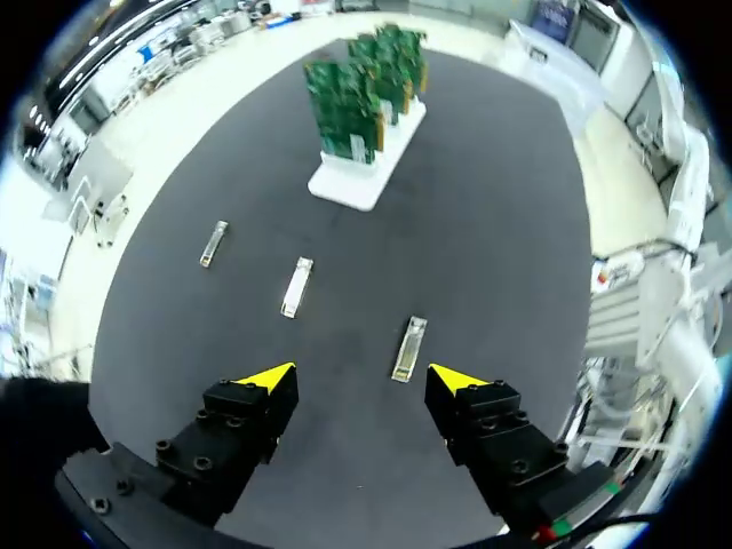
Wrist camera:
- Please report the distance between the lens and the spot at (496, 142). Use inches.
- Roughly 11.4 inches from the viewpoint.
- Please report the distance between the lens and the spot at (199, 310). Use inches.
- Roughly 8.8 inches from the viewpoint.
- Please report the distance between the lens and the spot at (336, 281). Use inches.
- Roughly 9.0 inches from the viewpoint.
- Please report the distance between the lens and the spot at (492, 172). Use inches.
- Roughly 10.6 inches from the viewpoint.
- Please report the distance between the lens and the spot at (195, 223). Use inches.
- Roughly 10.2 inches from the viewpoint.
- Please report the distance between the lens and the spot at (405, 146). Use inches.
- Roughly 11.1 inches from the viewpoint.
